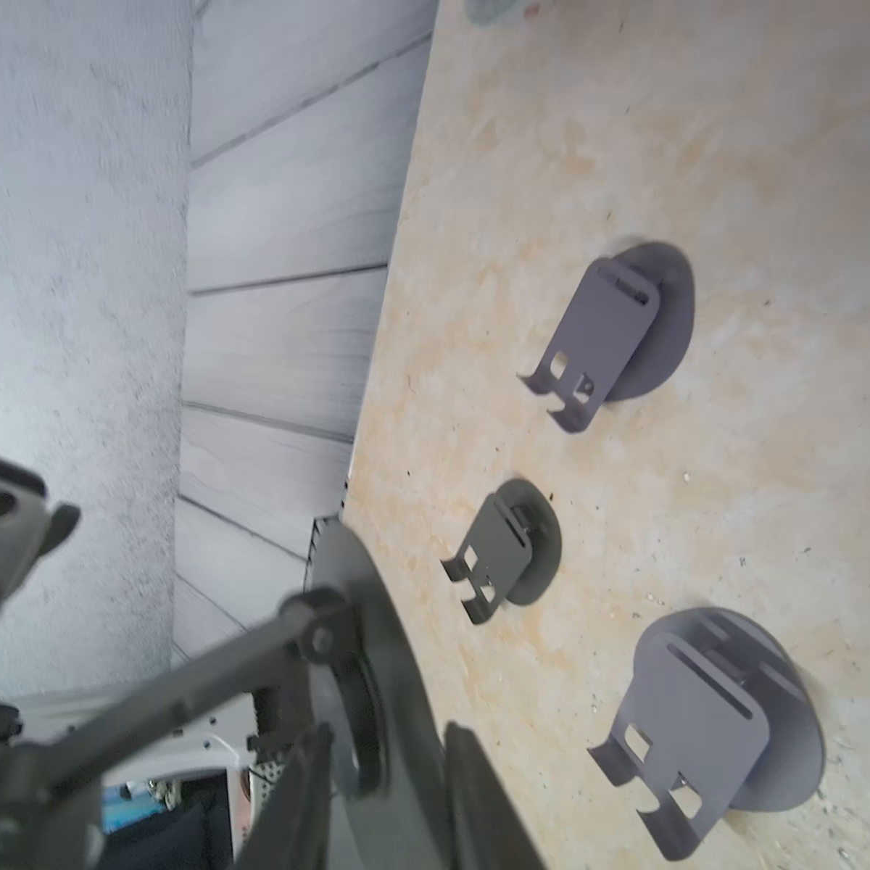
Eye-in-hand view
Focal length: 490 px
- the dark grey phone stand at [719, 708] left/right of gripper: right
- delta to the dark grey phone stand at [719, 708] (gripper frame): right by 144 mm, down by 97 mm, forward by 85 mm
